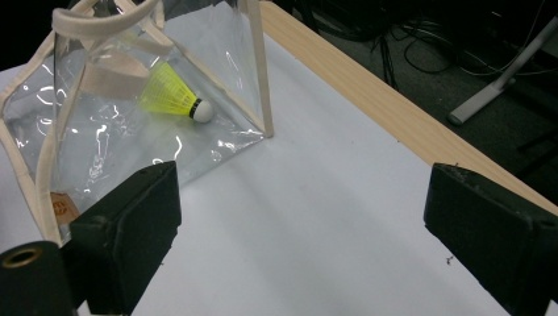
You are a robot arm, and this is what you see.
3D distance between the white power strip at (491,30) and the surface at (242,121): not found
lens-to-shuttlecock at (173,99) distance: 33.7 cm
